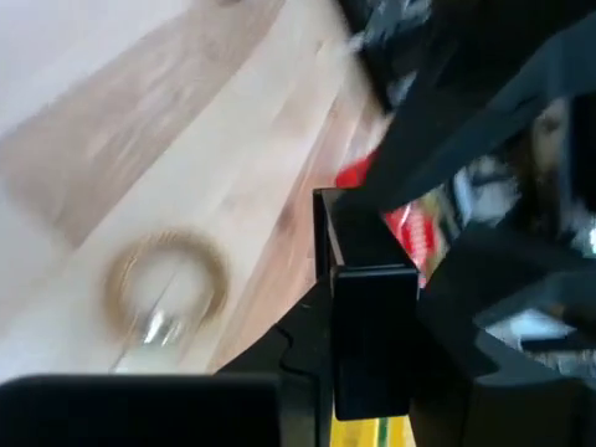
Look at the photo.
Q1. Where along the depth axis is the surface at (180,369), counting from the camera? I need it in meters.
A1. Roughly 0.197m.

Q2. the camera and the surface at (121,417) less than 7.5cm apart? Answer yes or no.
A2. Yes.

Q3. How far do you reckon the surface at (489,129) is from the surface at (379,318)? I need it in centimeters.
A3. Around 5.6cm.

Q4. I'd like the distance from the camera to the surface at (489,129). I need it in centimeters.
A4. 9.7cm, roughly.

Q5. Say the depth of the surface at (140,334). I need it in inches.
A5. 7.3in or so.

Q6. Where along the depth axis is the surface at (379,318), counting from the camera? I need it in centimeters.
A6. I'd estimate 7.6cm.

